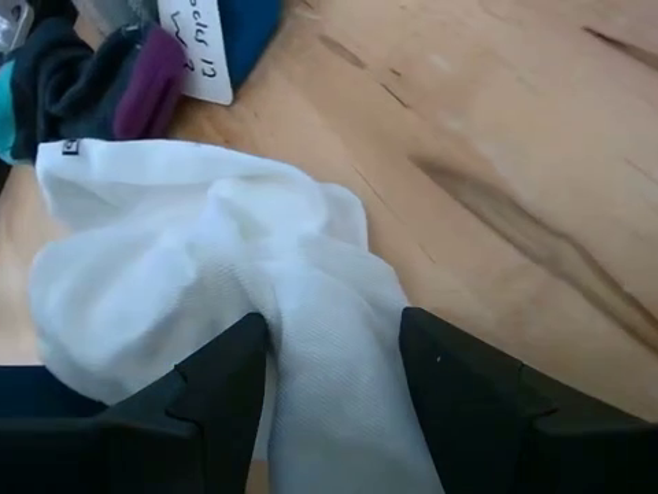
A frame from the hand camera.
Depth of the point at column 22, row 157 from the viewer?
Approx. 0.212m
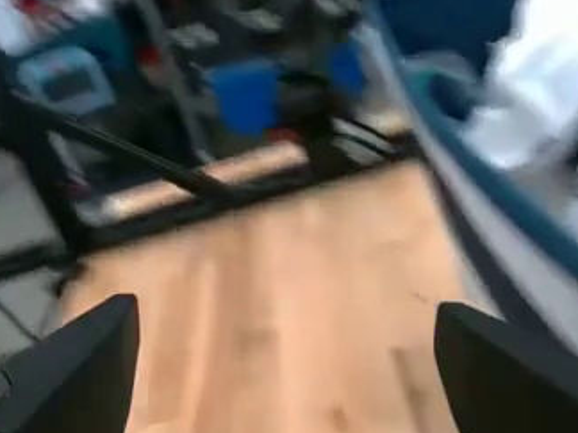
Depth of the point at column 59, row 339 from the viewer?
Approx. 0.081m
